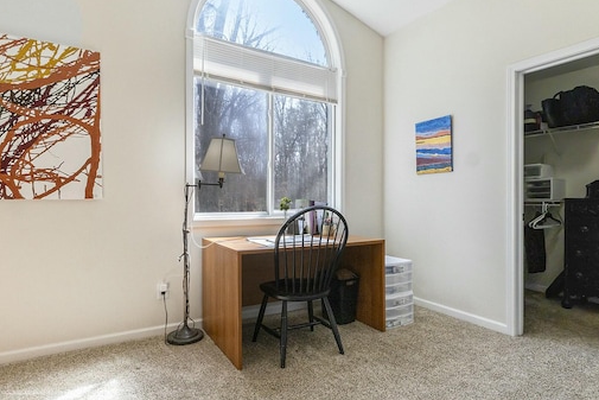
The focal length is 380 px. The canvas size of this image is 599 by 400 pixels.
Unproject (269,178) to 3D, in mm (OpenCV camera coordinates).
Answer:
(-256, -184, 3341)

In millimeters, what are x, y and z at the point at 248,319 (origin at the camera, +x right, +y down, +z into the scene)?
(-416, 988, 3117)

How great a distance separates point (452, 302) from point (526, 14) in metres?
2.24

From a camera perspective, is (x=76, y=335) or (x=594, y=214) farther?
(x=594, y=214)

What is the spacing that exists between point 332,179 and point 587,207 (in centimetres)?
224

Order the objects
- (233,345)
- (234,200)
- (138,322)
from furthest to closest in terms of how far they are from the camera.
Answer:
(234,200), (138,322), (233,345)

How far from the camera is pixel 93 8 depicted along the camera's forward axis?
2579 millimetres

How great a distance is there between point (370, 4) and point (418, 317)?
2795mm

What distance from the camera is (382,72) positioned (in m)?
3.89

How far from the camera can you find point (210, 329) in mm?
2722

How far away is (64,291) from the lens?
2.49 metres

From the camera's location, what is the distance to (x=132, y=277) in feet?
8.88

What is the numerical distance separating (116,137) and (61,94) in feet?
1.30

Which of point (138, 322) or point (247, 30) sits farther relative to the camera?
point (247, 30)

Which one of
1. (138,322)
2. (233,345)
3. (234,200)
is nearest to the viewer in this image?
(233,345)

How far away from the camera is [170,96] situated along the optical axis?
2.83 m

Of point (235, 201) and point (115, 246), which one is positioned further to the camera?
point (235, 201)

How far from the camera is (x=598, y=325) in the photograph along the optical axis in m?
2.85

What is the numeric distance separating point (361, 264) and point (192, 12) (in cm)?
232

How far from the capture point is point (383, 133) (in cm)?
388

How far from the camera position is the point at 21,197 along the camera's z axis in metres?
2.39

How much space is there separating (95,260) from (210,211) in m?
0.89

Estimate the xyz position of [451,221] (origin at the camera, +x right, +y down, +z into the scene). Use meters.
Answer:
(1.29, 0.18, 3.17)
